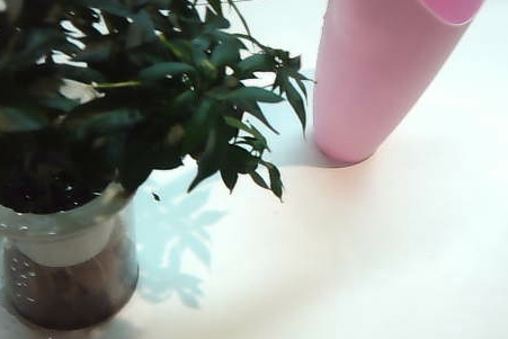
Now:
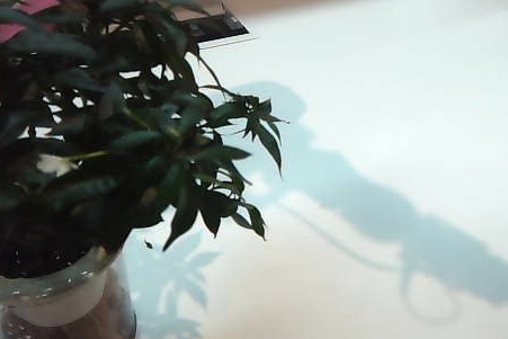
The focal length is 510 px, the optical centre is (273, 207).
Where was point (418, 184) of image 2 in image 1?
[432, 164]
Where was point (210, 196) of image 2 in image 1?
[230, 150]
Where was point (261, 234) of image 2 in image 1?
[279, 196]
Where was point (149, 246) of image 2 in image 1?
[157, 198]
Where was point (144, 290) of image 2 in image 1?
[149, 242]
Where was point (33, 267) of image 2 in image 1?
[41, 204]
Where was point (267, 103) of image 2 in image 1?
[297, 59]
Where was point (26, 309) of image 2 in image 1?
[31, 245]
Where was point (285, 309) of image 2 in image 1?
[287, 275]
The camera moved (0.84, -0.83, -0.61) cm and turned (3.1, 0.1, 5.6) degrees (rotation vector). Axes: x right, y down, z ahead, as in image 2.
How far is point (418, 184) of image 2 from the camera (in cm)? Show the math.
Match in image 1: (432, 164)
Lens distortion: small
With the camera's turn undone = (432, 164) rotated by (-3.1, -0.1, -5.6) degrees = (427, 176)
Shift in x = 427 − 418 = 9 px, too small to triangulate
Estimated depth ≈ 59.8 cm
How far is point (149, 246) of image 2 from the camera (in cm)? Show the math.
Match in image 1: (157, 198)
Lens distortion: small
With the camera's turn undone = (157, 198) rotated by (-3.1, -0.1, -5.6) degrees = (157, 237)
Shift in y = 237 − 246 = -9 px, too small to triangulate
Estimated depth ≈ 49.8 cm
